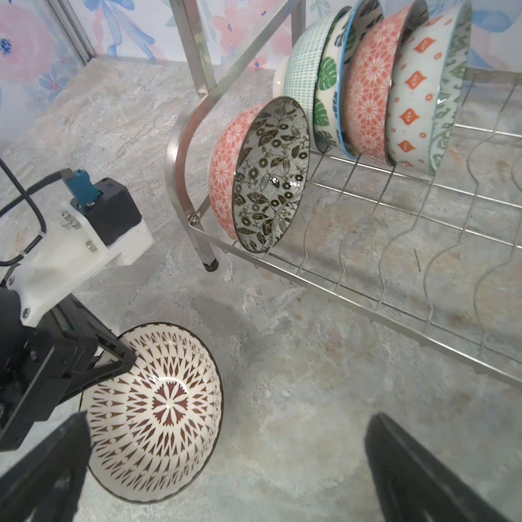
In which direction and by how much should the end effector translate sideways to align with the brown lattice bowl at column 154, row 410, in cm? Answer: Just about 6.2 centimetres left.
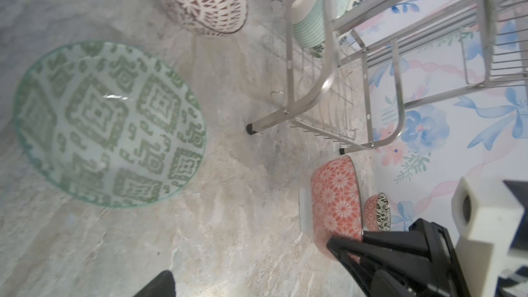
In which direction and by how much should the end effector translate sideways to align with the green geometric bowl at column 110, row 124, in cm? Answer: Just about 14.8 centimetres left.
